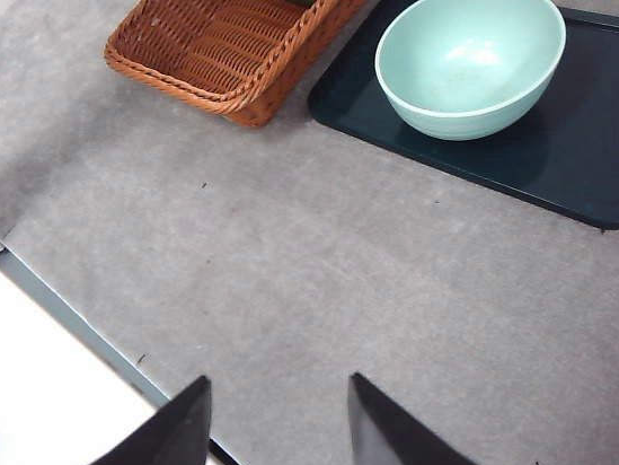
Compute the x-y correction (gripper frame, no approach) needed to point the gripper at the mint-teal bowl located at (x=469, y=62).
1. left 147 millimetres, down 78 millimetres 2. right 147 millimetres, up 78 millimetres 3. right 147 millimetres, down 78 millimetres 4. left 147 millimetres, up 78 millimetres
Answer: 2.
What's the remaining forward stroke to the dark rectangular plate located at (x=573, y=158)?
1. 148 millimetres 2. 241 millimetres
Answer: 2.
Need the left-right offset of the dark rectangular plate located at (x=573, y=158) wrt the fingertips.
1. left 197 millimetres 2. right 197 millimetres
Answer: 2.
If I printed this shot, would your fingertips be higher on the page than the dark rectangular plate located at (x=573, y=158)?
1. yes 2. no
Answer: 2.
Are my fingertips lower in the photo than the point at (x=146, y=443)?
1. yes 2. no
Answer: 2.
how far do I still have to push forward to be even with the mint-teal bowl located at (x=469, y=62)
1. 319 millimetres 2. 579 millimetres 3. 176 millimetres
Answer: 1.
